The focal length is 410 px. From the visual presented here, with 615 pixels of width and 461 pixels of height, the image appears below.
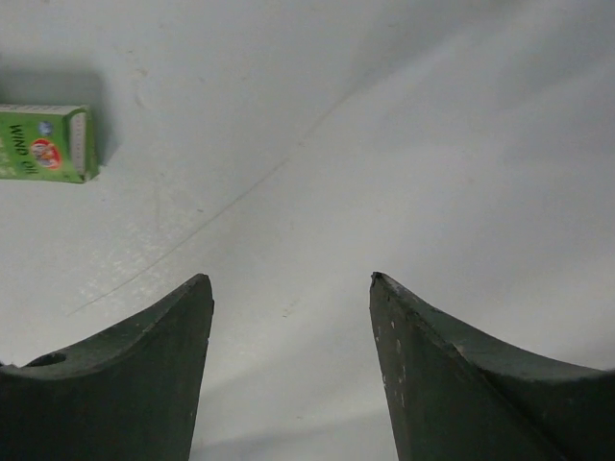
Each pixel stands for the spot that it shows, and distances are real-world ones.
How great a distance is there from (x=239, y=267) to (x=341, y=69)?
117 mm

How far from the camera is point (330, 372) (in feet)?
0.874

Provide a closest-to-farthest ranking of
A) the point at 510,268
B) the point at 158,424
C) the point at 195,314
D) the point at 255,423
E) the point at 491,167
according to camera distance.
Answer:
the point at 158,424 → the point at 195,314 → the point at 491,167 → the point at 510,268 → the point at 255,423

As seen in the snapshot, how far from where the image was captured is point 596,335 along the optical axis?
0.227 meters

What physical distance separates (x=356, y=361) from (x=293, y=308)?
0.055 metres

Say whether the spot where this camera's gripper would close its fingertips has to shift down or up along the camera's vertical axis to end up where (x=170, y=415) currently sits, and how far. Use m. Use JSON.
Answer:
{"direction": "down", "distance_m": 0.025}

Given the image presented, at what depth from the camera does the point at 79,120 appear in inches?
7.13

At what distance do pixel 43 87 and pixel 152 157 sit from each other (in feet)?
0.191

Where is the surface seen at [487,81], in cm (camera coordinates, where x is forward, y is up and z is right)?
(16.8, 6.0, 7.2)

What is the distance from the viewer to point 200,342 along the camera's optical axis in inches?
4.94

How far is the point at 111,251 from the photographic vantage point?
234 millimetres

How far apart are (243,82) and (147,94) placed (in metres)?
0.046

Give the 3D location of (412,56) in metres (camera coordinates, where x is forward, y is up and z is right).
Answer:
(0.166, 0.069, 0.042)

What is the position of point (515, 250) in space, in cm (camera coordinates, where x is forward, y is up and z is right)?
(20.6, -1.0, 10.2)

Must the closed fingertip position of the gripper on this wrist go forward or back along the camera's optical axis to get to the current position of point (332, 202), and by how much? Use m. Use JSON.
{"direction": "forward", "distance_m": 0.054}

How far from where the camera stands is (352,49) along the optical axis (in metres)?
0.167

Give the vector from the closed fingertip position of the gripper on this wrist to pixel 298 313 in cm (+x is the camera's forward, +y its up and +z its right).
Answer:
(9.4, -3.1, 0.1)

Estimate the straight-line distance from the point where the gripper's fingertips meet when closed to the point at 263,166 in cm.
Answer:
6.9

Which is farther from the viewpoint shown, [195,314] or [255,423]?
[255,423]

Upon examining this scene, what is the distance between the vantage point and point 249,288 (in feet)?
0.780

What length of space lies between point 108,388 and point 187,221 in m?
0.162

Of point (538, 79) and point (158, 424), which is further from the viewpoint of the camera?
point (538, 79)

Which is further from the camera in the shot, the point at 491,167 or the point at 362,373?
the point at 362,373

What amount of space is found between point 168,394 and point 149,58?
0.145m

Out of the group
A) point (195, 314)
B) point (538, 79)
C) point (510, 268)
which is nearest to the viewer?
point (195, 314)

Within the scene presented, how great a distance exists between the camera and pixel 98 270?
0.243 metres

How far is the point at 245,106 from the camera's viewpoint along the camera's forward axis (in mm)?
183
